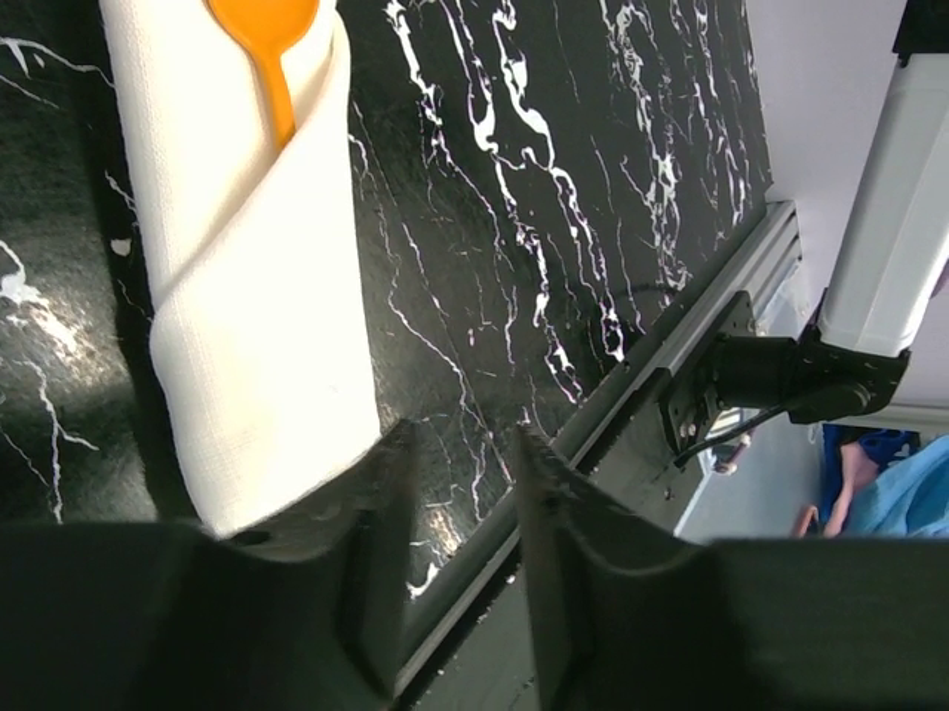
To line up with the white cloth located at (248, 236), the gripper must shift left.
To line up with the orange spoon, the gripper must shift left.
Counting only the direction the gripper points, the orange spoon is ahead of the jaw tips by 11.7 centimeters.
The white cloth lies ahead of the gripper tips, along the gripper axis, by 6.3 centimeters.
